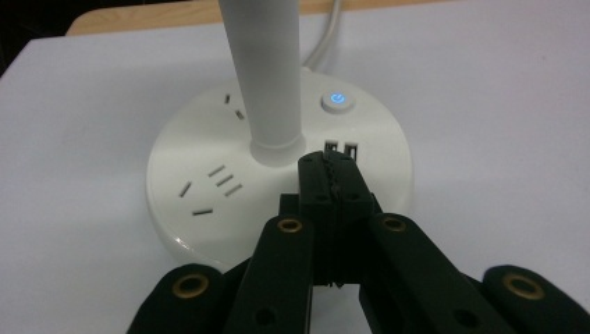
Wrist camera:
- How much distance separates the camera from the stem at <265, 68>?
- 9.2cm
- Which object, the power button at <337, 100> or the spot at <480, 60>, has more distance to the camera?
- the spot at <480, 60>
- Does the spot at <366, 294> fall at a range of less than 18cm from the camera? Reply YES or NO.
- YES
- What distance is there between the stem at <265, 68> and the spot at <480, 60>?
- 19.7cm
